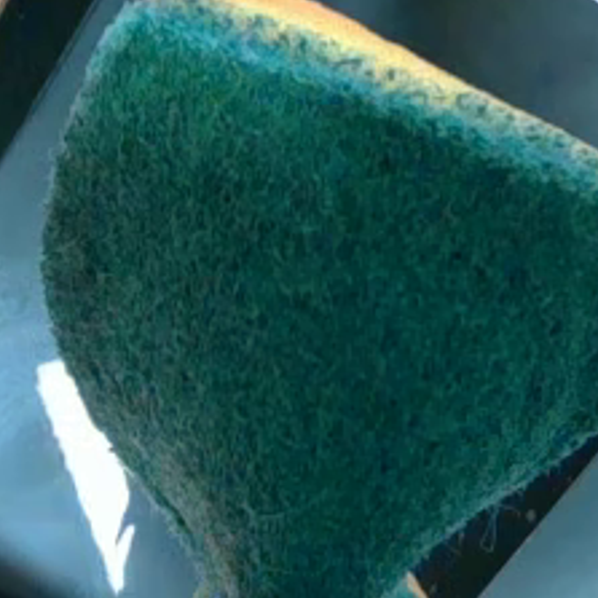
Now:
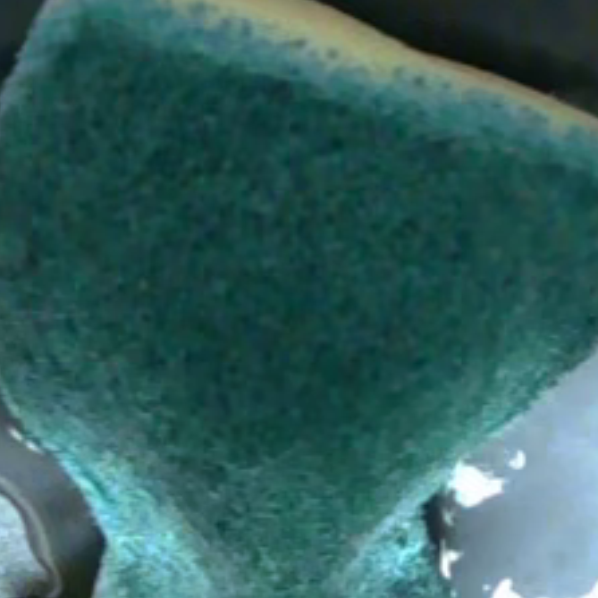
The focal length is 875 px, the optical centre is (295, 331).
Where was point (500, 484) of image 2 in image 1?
hidden
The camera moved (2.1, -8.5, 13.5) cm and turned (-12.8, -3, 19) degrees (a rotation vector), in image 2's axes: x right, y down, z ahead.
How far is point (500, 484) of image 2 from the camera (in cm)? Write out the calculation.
Match in image 1: hidden, so can't triangulate
Estimated depth ≈ 12.3 cm
